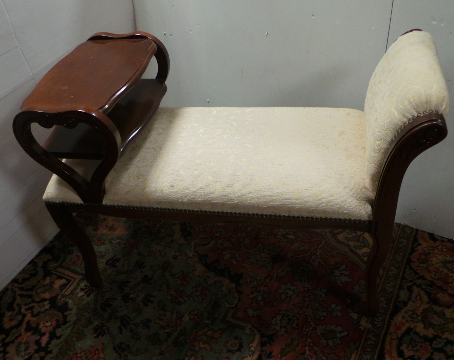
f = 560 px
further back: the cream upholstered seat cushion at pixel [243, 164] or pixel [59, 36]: Pixel [59, 36]
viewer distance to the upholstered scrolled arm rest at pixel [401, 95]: 121 cm
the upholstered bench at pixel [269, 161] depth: 141 cm
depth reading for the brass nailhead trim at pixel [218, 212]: 141 cm
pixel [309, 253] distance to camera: 175 cm
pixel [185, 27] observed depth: 182 cm
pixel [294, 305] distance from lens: 159 cm
